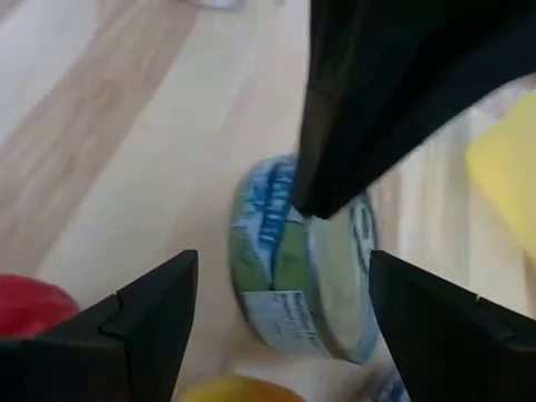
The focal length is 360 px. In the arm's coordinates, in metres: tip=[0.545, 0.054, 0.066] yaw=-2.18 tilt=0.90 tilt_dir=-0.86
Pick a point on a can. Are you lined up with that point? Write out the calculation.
Can: at (332, 325)
Going straight down, the gripper lands at: (275, 273)
Error right in the image ≈ 0.018 m
Error up in the image ≈ -0.014 m
Image right, in the arm's axes = (cos(yaw), sin(yaw)) = (cos(-2.18), sin(-2.18)) = (-0.572, -0.820)
Image up, in the arm's axes = (-sin(yaw), cos(yaw)) = (0.820, -0.572)
Move = error right · image right + error up · image up = 0.018 · (-0.572, -0.820) + (-0.014) · (0.820, -0.572) = (-0.022, -0.007) m
New position = tip + move = (0.545, 0.054) + (-0.022, -0.007) = (0.523, 0.047) m
Length of the move = √((-0.022)² + (-0.007)²) = 0.023 m
Lined up (within 0.02 m)? 0.023 ≥ 0.02, so no
